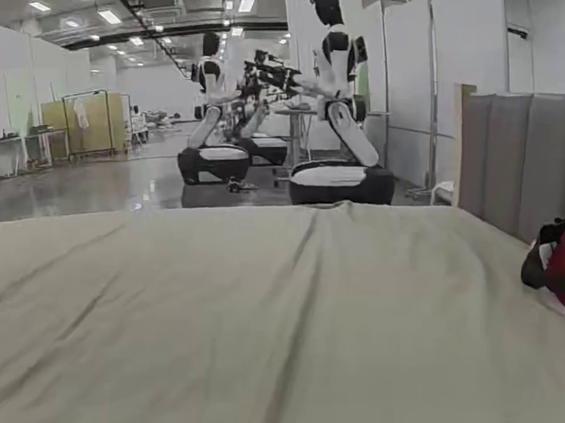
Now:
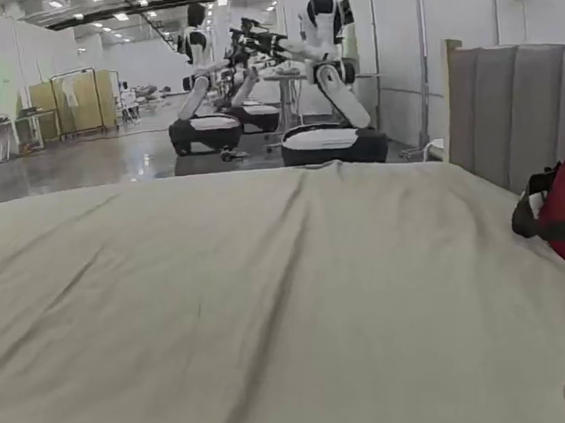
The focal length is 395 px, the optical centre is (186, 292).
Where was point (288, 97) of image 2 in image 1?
[297, 131]
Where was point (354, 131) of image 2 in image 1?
[362, 169]
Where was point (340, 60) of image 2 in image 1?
[352, 98]
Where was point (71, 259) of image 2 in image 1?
[82, 288]
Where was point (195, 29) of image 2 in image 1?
[209, 58]
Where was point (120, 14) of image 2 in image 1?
[135, 38]
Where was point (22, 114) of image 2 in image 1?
[33, 131]
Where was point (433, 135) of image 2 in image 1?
[441, 176]
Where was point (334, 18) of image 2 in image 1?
[348, 55]
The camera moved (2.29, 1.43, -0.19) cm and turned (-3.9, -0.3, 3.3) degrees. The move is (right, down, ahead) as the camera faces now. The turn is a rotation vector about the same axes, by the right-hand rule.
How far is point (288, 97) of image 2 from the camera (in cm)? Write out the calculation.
In image 1: (297, 131)
Lens distortion: too large to triangulate
Estimated depth ~ 395.4 cm
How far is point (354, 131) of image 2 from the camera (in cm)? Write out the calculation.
In image 1: (362, 169)
Lens distortion: too large to triangulate
Estimated depth ~ 228.0 cm
